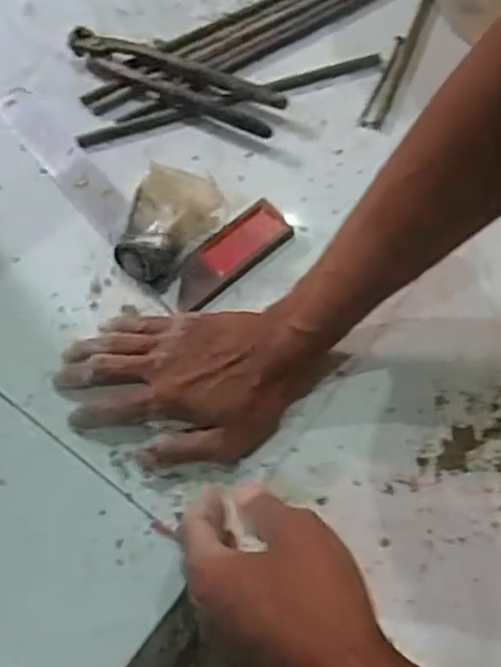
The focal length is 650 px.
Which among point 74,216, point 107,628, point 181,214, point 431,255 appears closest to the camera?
point 431,255

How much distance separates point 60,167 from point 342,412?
0.346 meters

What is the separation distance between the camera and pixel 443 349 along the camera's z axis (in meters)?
0.518

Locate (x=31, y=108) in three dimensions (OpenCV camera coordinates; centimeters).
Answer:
(-20.3, -21.2, 65.2)

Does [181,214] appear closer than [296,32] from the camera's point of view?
Yes

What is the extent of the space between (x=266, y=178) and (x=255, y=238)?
6.7cm

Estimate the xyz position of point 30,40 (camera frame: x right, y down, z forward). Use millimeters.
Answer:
(-214, -291, 685)

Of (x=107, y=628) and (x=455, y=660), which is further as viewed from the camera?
(x=107, y=628)

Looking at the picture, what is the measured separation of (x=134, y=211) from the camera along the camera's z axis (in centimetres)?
58.0

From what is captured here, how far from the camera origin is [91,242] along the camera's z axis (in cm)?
59.2

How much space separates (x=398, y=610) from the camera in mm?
446

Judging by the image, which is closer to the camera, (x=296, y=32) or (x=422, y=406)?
(x=422, y=406)

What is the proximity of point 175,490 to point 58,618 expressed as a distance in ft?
0.391

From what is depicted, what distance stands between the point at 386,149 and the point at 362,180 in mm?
41

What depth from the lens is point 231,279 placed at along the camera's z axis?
55.7 centimetres

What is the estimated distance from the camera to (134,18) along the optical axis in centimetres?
69.1

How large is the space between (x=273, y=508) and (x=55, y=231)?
359 mm

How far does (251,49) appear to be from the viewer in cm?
64.5

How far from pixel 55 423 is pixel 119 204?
0.201m

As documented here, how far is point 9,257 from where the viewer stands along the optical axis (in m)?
0.602

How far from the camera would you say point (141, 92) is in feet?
2.092

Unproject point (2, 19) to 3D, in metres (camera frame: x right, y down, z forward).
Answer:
(-0.247, -0.317, 0.701)

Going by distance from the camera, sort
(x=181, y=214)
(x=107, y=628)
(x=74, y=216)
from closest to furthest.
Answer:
(x=107, y=628), (x=181, y=214), (x=74, y=216)
